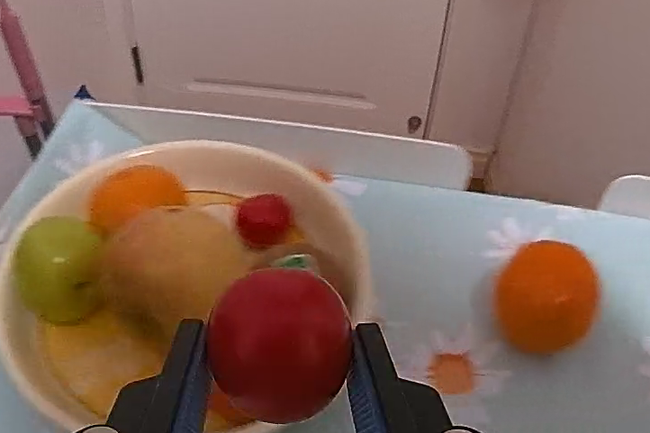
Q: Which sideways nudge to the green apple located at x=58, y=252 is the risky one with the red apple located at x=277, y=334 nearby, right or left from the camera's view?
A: right
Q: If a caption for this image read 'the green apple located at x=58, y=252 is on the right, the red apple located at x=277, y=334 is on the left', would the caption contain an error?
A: yes
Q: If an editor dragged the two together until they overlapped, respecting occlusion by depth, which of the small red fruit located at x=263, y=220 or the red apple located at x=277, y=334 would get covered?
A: the small red fruit
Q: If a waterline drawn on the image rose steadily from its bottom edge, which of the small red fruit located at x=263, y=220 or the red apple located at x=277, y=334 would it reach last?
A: the small red fruit
